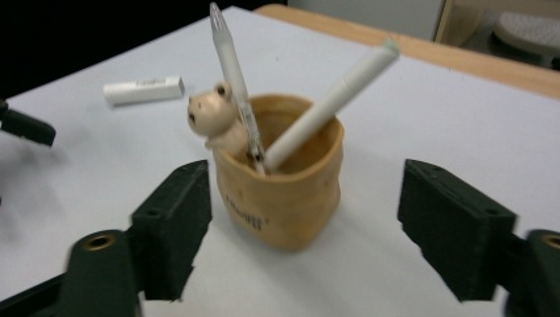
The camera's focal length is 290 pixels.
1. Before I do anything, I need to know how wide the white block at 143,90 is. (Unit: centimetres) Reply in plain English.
The breadth of the white block at 143,90 is about 2.6 centimetres.
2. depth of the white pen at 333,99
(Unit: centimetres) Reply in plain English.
From the lens, the white pen at 333,99 is about 14.9 centimetres away.
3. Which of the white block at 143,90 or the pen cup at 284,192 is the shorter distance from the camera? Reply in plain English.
The white block at 143,90 and the pen cup at 284,192 differ in depth, and the closer of them is the pen cup.
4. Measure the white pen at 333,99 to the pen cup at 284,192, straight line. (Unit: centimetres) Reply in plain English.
The distance of the white pen at 333,99 from the pen cup at 284,192 is about 5.4 centimetres.
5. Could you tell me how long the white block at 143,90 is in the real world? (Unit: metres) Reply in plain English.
A ruler laid along the white block at 143,90 would read about 0.090 metres.
